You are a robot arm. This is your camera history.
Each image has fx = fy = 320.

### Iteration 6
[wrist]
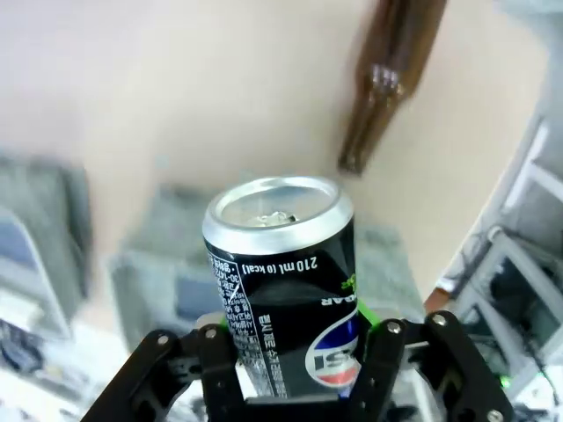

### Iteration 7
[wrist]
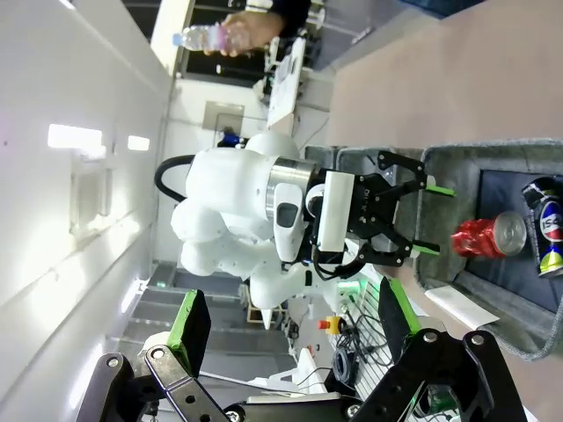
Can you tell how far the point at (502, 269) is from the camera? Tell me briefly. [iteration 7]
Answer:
Its depth is about 369 mm.
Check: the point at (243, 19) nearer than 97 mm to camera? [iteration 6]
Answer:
Nope
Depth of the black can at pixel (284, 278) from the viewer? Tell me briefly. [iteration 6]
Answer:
Approximately 95 mm.
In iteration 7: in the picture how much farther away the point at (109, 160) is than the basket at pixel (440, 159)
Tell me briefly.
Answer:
I'd say 2942 mm.
